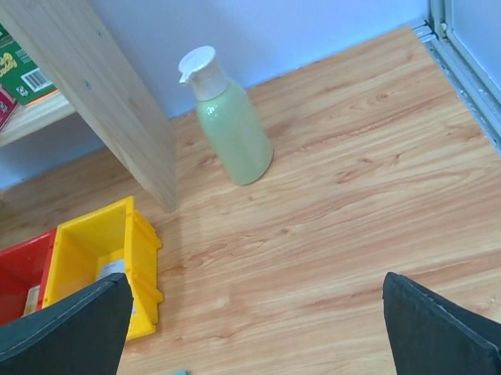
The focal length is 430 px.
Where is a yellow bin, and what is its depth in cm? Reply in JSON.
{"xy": [106, 240], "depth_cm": 60.5}
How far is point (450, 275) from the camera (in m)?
0.425
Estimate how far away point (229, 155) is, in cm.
56.9
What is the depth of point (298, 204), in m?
0.554
